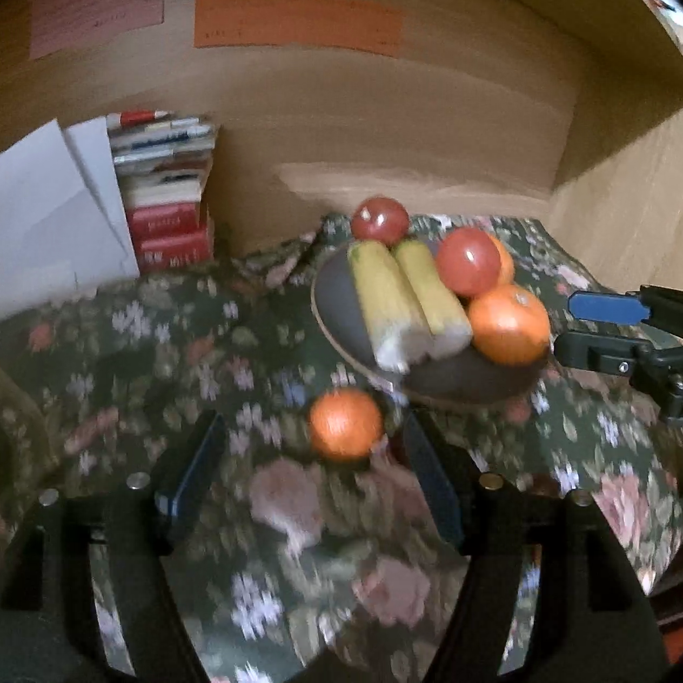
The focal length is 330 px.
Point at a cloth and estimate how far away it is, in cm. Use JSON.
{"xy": [154, 348], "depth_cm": 20.6}
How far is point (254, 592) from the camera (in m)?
0.106
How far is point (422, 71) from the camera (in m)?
0.268
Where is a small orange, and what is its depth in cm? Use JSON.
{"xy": [346, 424], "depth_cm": 15.2}
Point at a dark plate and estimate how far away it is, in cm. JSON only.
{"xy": [343, 310], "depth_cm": 23.6}
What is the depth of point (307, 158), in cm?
32.4
